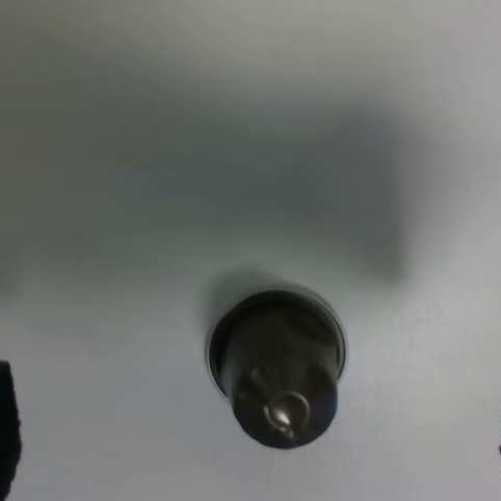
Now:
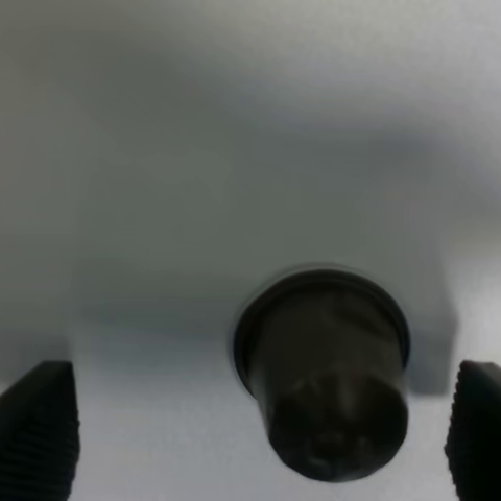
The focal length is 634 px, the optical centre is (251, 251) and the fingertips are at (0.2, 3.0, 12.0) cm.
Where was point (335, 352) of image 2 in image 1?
[285, 348]
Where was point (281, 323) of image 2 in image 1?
[245, 330]
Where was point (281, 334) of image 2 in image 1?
[244, 338]
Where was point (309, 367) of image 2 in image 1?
[265, 357]
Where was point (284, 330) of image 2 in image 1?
[247, 335]
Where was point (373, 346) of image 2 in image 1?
[315, 346]
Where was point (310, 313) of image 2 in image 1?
[267, 322]
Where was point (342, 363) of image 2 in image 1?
[290, 355]
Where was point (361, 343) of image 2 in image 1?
[305, 344]
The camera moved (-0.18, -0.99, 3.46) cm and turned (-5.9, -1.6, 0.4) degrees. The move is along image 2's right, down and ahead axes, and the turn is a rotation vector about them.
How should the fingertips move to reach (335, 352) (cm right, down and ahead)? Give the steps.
Same point in image 1: (285, 348)
Lens distortion: small
With the camera's turn undone = (285, 348) rotated by (5.9, 1.6, -0.4) degrees = (303, 282)
Disparity in y = 282 − 352 = -70 px
Pixels from centre = 282 − 251 = 31 px
Depth = (focal length × move down − pixels from centre × move ahead) / disparity = (634 × (-0.99) − 31 × 3.46) / (-70) = (-627.66 − 107.26) / (-70) = -734.92 / (-70) = 10.5 cm
Right of the camera = (x − centre x) × depth / focal length = (335 − 251) × 10.5 / 634 = 1.4 cm
Down from the camera = (y − centre y) × depth / focal length = (352 − 251) × 10.5 / 634 = 1.7 cm
Offset = (right, down, depth) − fingertips = (1.4, 1.7, 10.5) − (0.2, 3.0, 12.0) = (1.2, -1.3, -1.5) cm
Between the fingers? no
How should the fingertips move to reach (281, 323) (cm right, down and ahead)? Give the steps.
Same point in image 1: (245, 330)
Lens distortion: small
With the camera's turn undone = (245, 330) rotated by (5.9, 1.6, -0.4) degrees = (263, 264)
Disparity in y = 264 − 323 = -59 px
Pixels from centre = 264 − 251 = 13 px
Depth = (focal length × move down − pixels from centre × move ahead) / disparity = (634 × (-0.99) − 13 × 3.46) / (-59) = (-627.66 − 44.98) / (-59) = -672.64 / (-59) = 11.4 cm
Right of the camera = (x − centre x) × depth / focal length = (281 − 251) × 11.4 / 634 = 0.5 cm
Down from the camera = (y − centre y) × depth / focal length = (323 − 251) × 11.4 / 634 = 1.3 cm
Offset = (right, down, depth) − fingertips = (0.5, 1.3, 11.4) − (0.2, 3.0, 12.0) = (0.3, -1.7, -0.6) cm
Between the fingers? no
